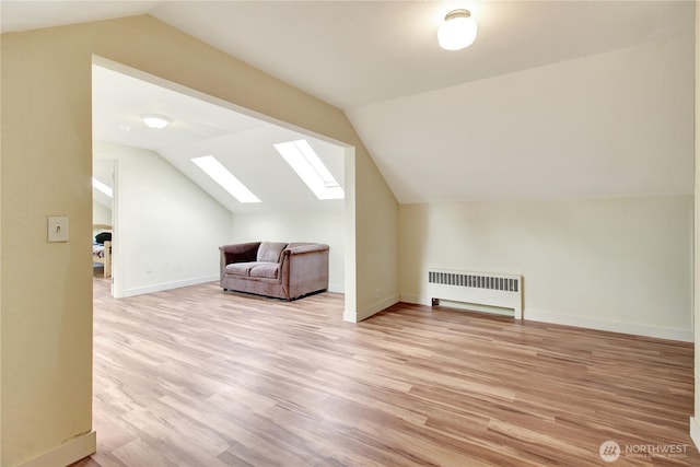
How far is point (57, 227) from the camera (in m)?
1.543
